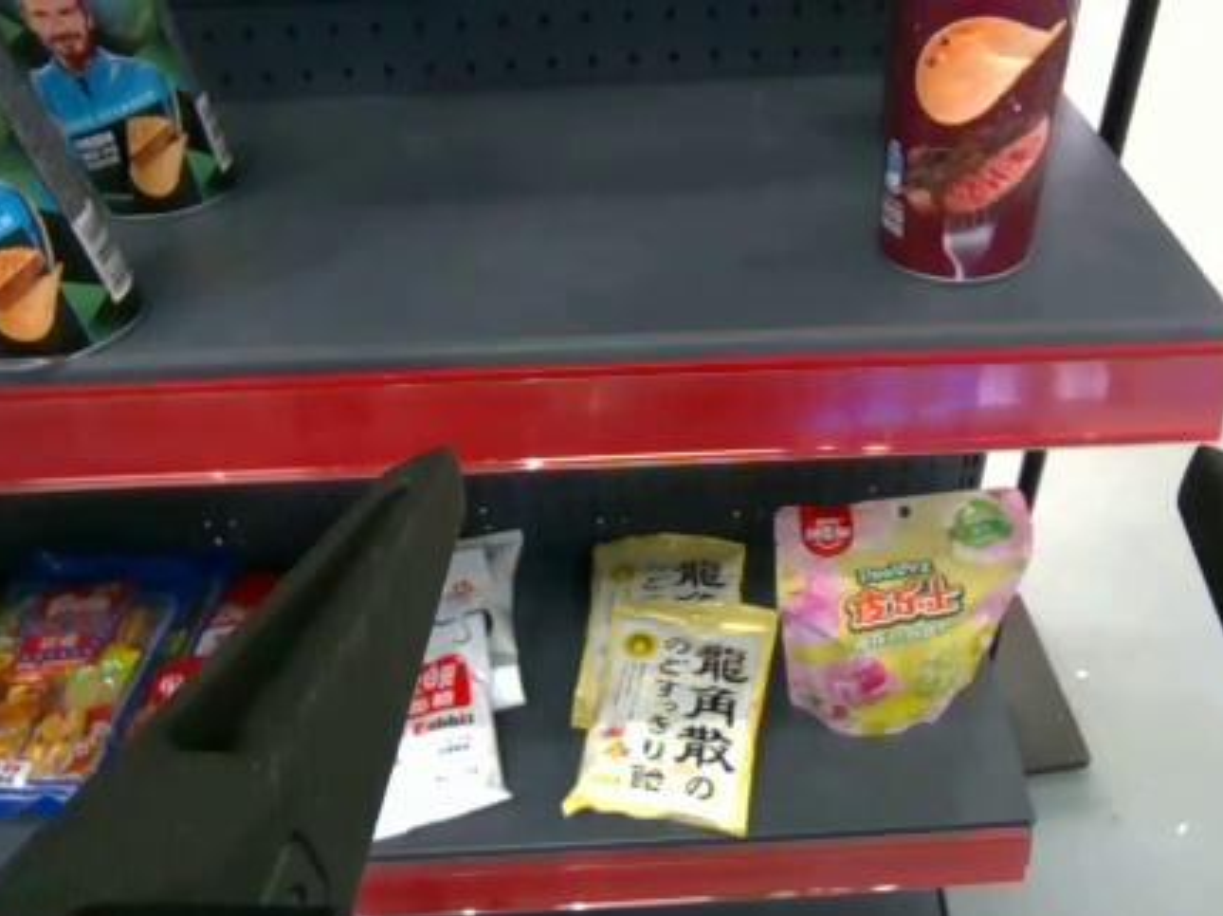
An instruction says 'move ___ from the yellow packet seen at [669, 743] to reach the maroon can seen at [979, 55]' in the camera's view. Which word would make it wrong, right or left? Return JSON.
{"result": "left"}
Looking through the back of a transparency of this image, is the green can seen at [100, 52] on the left or right of the maroon can seen at [979, 55]? Return JSON.
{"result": "right"}
If the robot finishes with the green can seen at [100, 52] and moves on to the yellow packet seen at [669, 743], is its sideways motion in the image to the right or left? Return JSON.
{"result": "right"}
